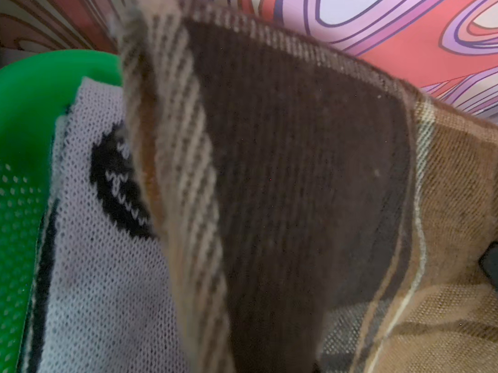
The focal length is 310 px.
What's the distance from my viewpoint to the cloth seen at (405, 333)? Roughly is fine. Tell me briefly.
It's 18 cm away.
How far is the cloth seen at (405, 333) displaced sideways from the gripper fingers? Roughly is fine. Tell me briefly.
Looks like 8 cm right.
